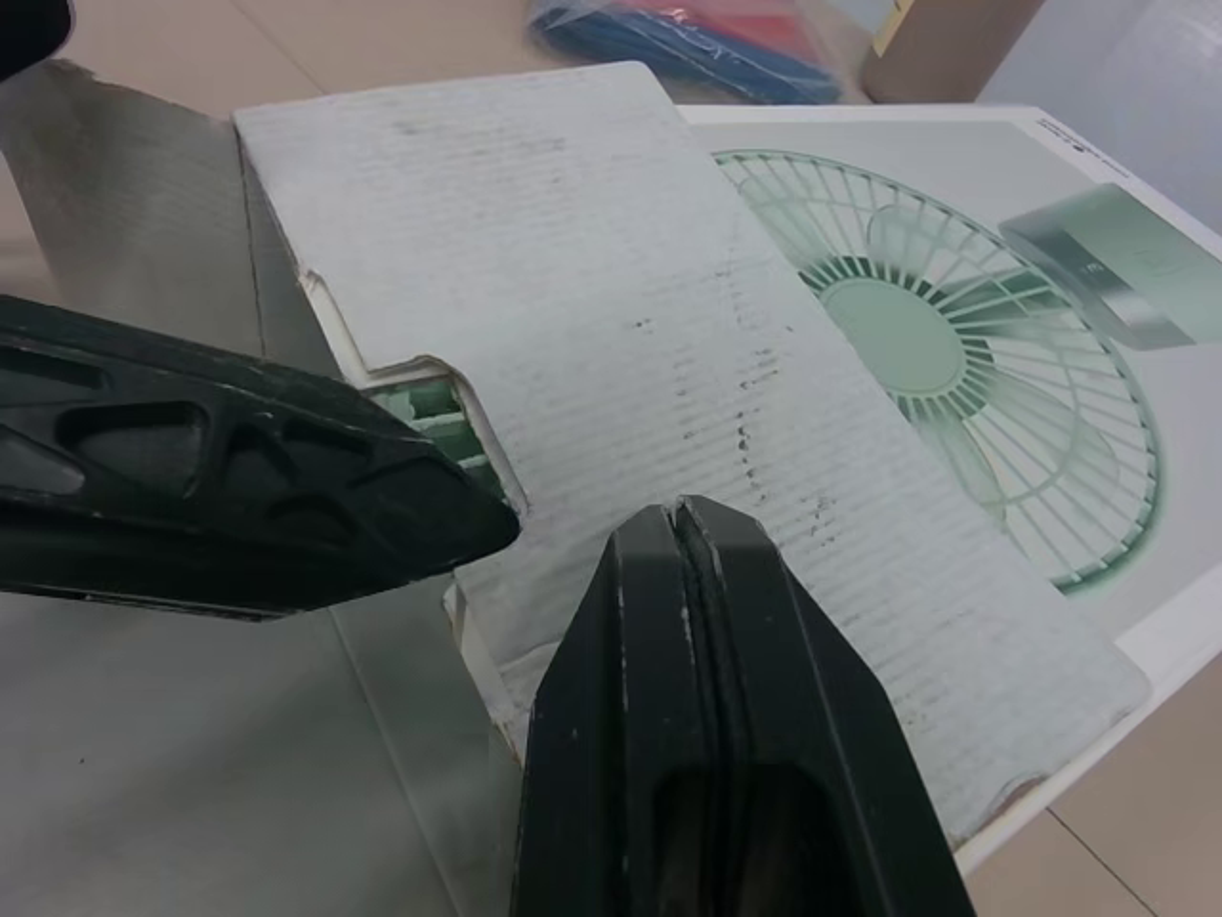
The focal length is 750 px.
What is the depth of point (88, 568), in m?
0.07
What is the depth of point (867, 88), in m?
0.40
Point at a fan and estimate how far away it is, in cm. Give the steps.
Position in the image: (982, 352)
Edges: (821, 159), (1140, 539)
Span in the image = sqrt((1140 - 821)**2 + (539 - 159)**2) = 496 px
Actual span ~ 10.5 cm
Depth = focal length * actual span / span in the image = 750 * 10.5 / 496 = 15.9 cm
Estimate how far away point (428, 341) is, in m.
0.11
